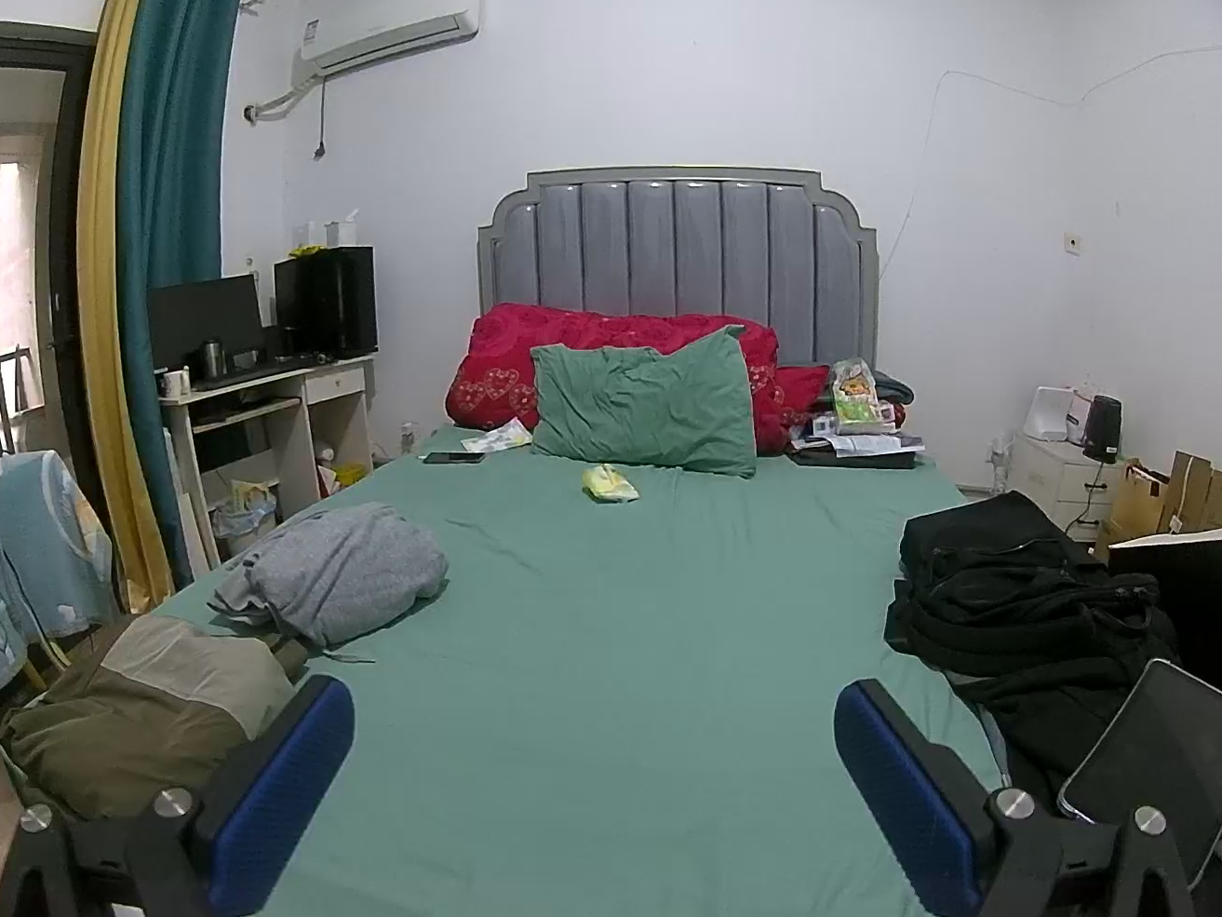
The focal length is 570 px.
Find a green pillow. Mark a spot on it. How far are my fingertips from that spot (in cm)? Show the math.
Where the fingertips would meet: pixel (593, 682), depth ≈ 12.9 cm
Green pillow: pixel (606, 403), depth ≈ 151.8 cm
Forward = object depth − fingertip depth = 151.8 − 12.9 = 138.9 cm
Right of the fingertips ≈ 4.6 cm
Down from the fingertips ≈ -36.0 cm
Straight-line distance = √(forward² + right² + down²) = √(138.9² + 4.6² + (-36.0)²) = 143.6 cm
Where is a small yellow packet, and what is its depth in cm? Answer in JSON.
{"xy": [606, 483], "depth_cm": 128.8}
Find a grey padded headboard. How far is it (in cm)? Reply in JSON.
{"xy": [756, 244], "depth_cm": 192.8}
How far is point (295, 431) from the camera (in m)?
2.08
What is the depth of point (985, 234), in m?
1.83
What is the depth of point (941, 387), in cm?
213.3
